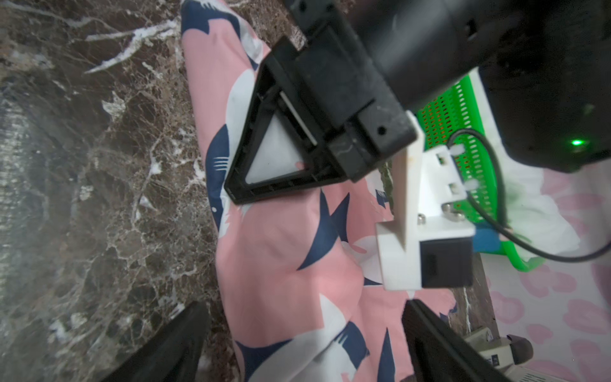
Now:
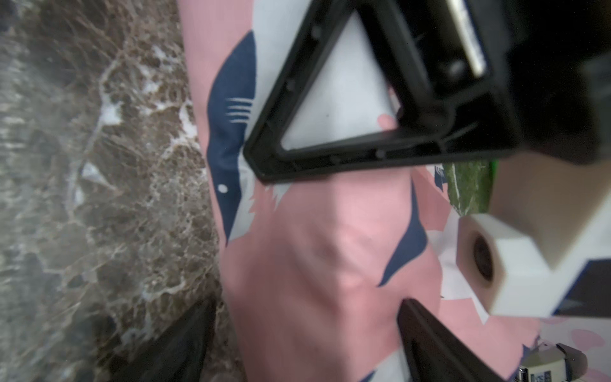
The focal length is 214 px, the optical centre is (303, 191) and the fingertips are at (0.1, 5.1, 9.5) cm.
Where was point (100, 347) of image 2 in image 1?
[146, 306]
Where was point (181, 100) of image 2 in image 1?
[194, 157]
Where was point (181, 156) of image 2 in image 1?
[195, 190]
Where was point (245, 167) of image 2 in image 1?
[224, 196]
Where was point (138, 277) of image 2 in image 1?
[168, 263]
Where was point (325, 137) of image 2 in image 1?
[268, 176]
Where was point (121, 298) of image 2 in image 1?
[159, 276]
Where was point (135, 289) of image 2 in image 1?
[166, 271]
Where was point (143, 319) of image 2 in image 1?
[171, 291]
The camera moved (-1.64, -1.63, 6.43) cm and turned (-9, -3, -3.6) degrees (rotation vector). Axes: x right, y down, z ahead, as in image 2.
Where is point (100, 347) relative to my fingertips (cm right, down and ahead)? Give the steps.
Match in image 1: (146, 306)
Lens distortion: small
Corrected for the turn = (146, 306) rotated by (9, 3, 3.6) degrees = (166, 254)
Shift in y = 254 − 347 = -93 px
Pixels from centre = 254 − 191 = 63 px
Depth = (focal length × move down − pixels from centre × move ahead) / shift = (214 × (-1.63) − 63 × 6.43) / (-93) = (-348.82 − 405.09) / (-93) = -753.91 / (-93) = 8.1 cm
Right of the camera ≈ -7.7 cm
Down from the camera ≈ 5.5 cm
Offset = (right, down, depth) − fingertips = (-7.7, 5.5, 8.1) − (0.1, 5.1, 9.5) = (-7.8, 0.4, -1.4) cm
Would the fingertips close on that exact spot? no
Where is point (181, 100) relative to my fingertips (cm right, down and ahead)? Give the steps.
Match in image 1: (194, 157)
Lens distortion: small
Corrected for the turn = (194, 157) rotated by (9, 3, 3.6) degrees = (207, 116)
Shift in x = 207 − 181 = 26 px
Pixels from centre = 207 − 303 = -96 px
Depth = (focal length × move right − pixels from centre × move ahead) / shift = (214 × (-1.64) − (-96) × 6.43) / 26 = (-350.96 − (-617.28)) / 26 = 266.32 / 26 = 10.2 cm
Right of the camera ≈ -5.8 cm
Down from the camera ≈ -4.0 cm
Offset = (right, down, depth) − fingertips = (-5.8, -4.0, 10.2) − (0.1, 5.1, 9.5) = (-5.9, -9.1, 0.7) cm
Would the fingertips close on that exact spot? no
